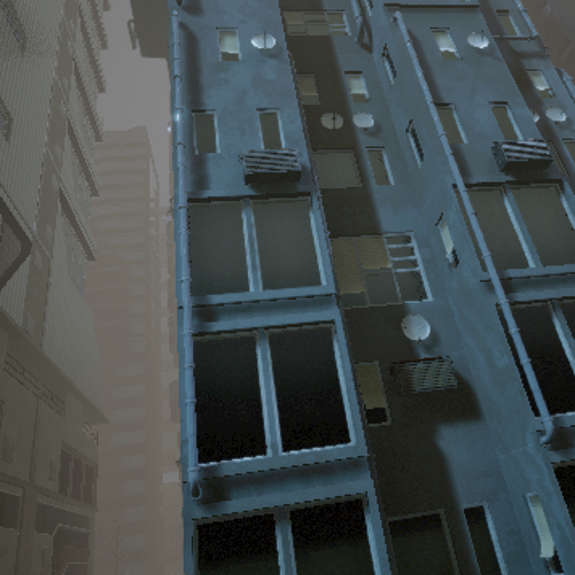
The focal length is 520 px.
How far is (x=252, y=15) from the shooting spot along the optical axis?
1374 cm

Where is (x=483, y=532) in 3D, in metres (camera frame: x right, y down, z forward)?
(3.74, 4.59, 9.81)

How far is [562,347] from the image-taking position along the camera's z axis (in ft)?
32.9

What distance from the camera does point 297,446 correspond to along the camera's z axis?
8835 millimetres

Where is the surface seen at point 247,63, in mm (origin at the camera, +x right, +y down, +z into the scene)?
(-988, -5702, 12846)

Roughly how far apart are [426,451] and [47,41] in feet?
107

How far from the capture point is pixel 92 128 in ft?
143

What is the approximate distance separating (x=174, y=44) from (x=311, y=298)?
7.38 metres

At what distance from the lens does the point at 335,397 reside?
9267mm

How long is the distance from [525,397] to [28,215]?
24.8 metres

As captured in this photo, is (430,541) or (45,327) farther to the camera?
(45,327)

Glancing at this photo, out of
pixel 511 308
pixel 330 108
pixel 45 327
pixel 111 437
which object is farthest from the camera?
pixel 111 437

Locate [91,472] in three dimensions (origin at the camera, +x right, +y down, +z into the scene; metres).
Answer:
(-12.77, 12.03, 35.08)

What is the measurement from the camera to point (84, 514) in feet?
106

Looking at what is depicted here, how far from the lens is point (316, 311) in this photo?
32.3ft

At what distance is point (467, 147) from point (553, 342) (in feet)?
16.4

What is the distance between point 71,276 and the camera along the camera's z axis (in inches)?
1386

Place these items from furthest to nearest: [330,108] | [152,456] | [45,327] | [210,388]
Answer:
[152,456], [45,327], [330,108], [210,388]

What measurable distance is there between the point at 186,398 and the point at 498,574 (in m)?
6.53

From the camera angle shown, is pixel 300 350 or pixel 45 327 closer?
pixel 300 350

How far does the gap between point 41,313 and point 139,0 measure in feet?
59.0

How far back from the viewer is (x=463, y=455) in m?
10.3

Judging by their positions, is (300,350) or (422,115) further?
(422,115)
